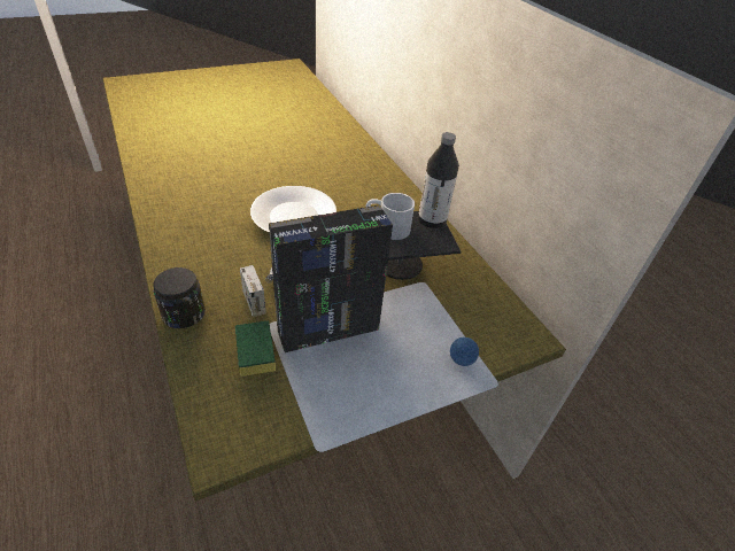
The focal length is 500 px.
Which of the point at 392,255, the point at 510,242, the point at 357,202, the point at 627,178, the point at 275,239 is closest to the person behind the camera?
the point at 275,239

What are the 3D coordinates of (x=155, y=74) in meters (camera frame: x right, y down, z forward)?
(-0.802, -0.763, 1.886)

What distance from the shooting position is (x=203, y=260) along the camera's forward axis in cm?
116.2

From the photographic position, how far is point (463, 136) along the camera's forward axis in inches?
51.78

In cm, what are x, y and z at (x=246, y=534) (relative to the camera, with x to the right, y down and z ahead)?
(-32.9, 70.2, 135.2)

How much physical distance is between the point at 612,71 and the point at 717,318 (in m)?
1.68

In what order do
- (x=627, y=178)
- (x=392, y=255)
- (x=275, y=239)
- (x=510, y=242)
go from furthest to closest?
(x=510, y=242) > (x=392, y=255) > (x=627, y=178) > (x=275, y=239)

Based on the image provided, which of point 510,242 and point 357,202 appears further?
point 357,202

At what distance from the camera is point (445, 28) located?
1273 mm

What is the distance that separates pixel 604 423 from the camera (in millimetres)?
1682

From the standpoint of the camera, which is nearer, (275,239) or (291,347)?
(275,239)

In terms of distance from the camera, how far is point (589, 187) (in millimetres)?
980

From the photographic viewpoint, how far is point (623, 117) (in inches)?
34.47

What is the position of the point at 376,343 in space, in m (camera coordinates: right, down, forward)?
(0.018, 0.139, 1.016)

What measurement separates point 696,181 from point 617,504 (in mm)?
1102

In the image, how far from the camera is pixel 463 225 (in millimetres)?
1421

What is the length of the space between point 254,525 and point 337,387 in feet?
2.28

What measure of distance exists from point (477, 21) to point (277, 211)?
2.185ft

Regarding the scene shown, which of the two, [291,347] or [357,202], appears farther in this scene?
[357,202]

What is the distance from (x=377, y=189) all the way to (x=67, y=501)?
1224 mm

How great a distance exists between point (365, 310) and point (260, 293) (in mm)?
218

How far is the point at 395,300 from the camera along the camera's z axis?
1110 mm

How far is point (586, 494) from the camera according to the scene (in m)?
1.50
